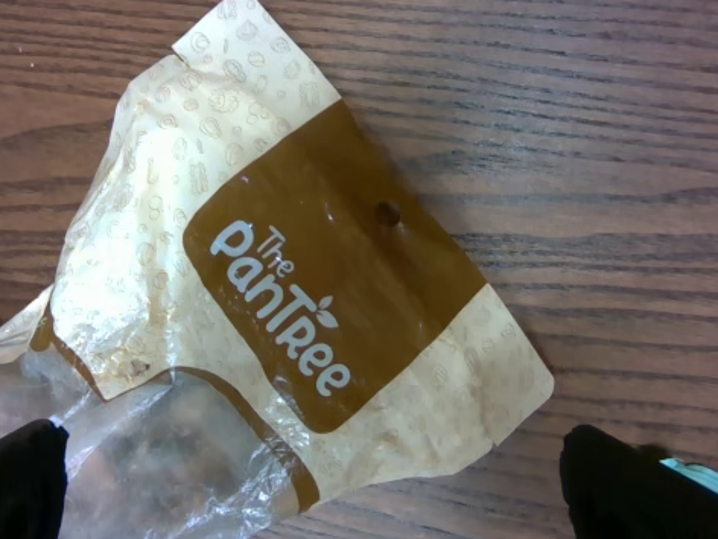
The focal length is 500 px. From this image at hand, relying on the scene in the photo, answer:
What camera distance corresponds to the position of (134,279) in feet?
0.43

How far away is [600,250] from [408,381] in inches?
2.78

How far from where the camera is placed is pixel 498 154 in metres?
0.15

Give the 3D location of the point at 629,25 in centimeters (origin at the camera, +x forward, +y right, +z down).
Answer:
(14.3, 7.6, -6.9)

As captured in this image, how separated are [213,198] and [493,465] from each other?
12.6 centimetres

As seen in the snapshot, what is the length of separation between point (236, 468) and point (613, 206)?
0.443 ft

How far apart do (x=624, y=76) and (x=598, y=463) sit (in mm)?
112

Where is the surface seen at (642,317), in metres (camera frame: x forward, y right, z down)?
(0.156, 0.086, 0.015)

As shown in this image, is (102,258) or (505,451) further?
(505,451)

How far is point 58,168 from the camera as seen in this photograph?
0.553 feet

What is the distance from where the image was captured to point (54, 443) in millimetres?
89

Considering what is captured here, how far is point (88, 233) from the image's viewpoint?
0.13 m

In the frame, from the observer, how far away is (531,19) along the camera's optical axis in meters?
0.14

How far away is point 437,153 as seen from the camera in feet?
0.51

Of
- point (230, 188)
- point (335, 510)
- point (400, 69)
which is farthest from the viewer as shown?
point (335, 510)

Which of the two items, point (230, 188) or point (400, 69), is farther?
point (400, 69)

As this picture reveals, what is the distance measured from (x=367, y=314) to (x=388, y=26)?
0.09 meters

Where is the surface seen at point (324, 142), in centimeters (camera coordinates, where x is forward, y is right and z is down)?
(14.4, -1.0, -3.7)

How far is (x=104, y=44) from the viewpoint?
0.16 meters

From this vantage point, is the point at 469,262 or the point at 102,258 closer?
the point at 102,258

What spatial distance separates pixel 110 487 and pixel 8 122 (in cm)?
13.2

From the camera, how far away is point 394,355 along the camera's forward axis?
141mm

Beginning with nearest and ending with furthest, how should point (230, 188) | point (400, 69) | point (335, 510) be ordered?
point (230, 188), point (400, 69), point (335, 510)
